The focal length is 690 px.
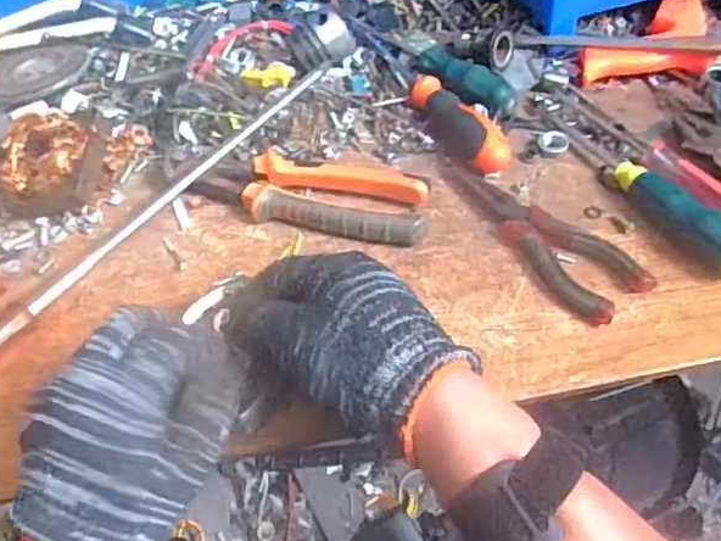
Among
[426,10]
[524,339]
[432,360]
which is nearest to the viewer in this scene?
[432,360]

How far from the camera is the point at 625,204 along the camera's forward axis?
19.17 inches

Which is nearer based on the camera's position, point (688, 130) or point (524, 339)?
point (524, 339)

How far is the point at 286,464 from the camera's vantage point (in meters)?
1.139

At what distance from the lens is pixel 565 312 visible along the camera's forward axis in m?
0.439

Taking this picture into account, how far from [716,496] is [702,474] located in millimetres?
37

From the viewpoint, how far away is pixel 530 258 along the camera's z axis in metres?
0.460

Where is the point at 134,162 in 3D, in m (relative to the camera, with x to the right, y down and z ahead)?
(-0.179, -0.085, 0.544)

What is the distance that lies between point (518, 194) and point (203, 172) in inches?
9.11

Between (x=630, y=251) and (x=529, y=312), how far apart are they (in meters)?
0.089

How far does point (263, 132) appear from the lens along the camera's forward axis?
0.556m

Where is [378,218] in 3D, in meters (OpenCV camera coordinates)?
(0.012, -0.035, 0.469)

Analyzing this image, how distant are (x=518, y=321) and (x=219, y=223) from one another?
224 millimetres

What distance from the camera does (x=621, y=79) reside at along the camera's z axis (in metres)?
0.570

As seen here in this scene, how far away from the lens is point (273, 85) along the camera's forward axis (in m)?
0.572

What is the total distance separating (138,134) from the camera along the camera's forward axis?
0.537 metres

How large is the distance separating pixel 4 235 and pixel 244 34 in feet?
0.871

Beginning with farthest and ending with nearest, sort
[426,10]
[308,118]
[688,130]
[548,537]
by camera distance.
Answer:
[426,10] → [308,118] → [688,130] → [548,537]

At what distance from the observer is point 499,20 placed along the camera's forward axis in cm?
61.7

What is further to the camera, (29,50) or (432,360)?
(29,50)

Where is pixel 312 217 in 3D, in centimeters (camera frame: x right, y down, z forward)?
(-3.4, -3.7, 48.2)

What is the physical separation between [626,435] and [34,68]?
0.997 m

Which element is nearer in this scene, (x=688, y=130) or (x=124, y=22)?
(x=688, y=130)
